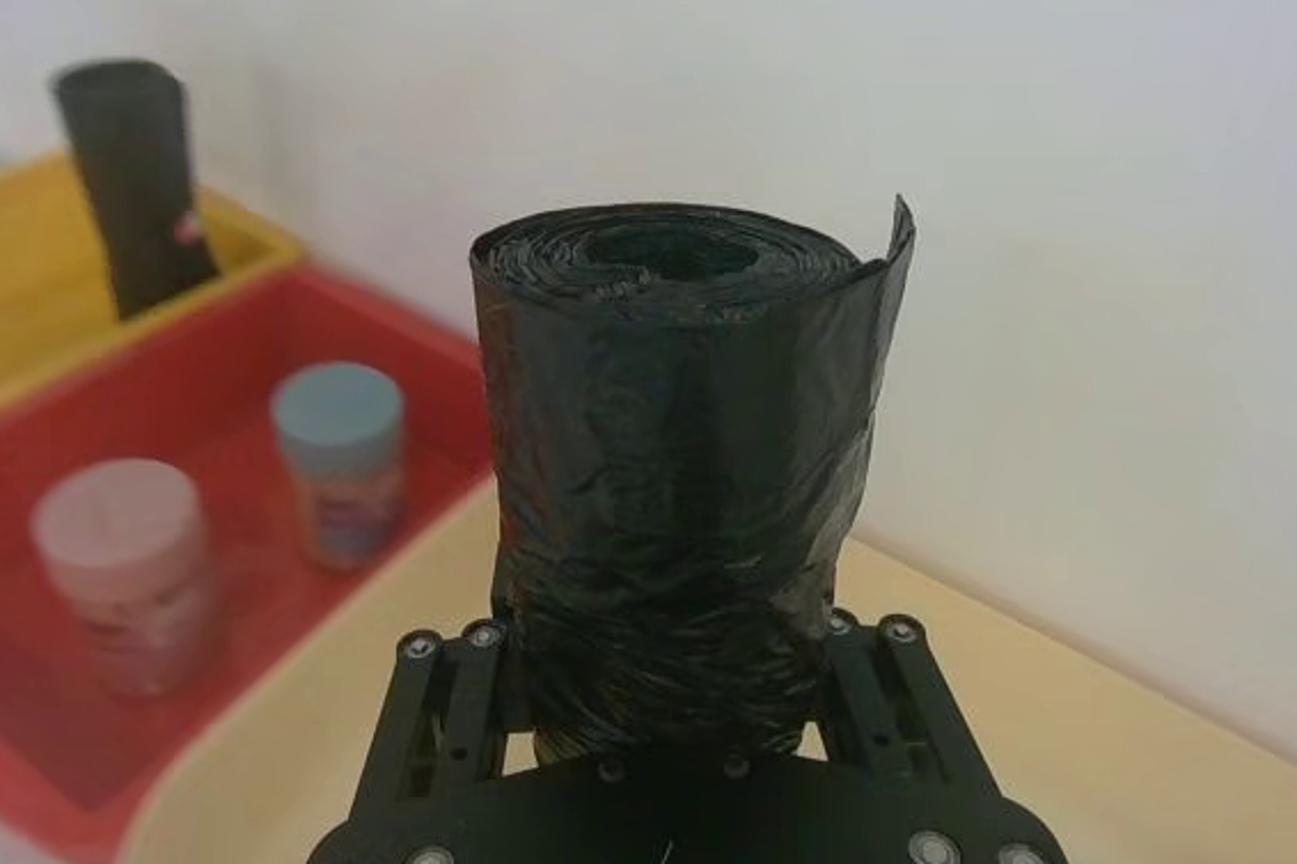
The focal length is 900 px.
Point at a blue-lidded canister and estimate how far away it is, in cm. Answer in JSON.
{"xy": [335, 411], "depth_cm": 35.2}
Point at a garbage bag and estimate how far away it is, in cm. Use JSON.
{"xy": [684, 358], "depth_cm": 9.5}
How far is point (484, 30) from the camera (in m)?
0.347
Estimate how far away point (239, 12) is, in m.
0.426
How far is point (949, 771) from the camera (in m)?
0.125
